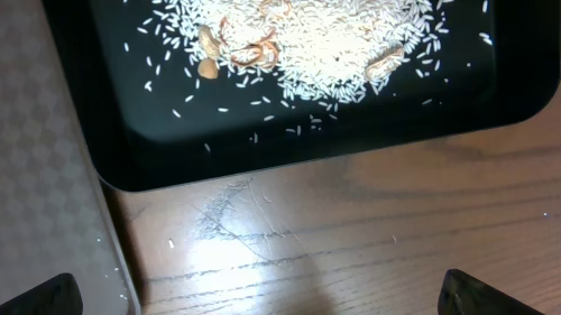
Input: Distance of the spot at pixel (459, 105) from the lens, in millimeters? Just the number.
Output: 253
Input: Distance of the spot at pixel (122, 253) from the lens, in millimeters? Just the number.
Output: 261
Input: Distance of the spot at pixel (282, 258) from the lens, in millimeters? Just the number.
Output: 277
Input: Distance of the spot at pixel (261, 196) from the lens, in millimeters? Just the number.
Output: 266
Input: Distance of the spot at pixel (10, 213) from the lens, in millimeters? Just the number.
Output: 260
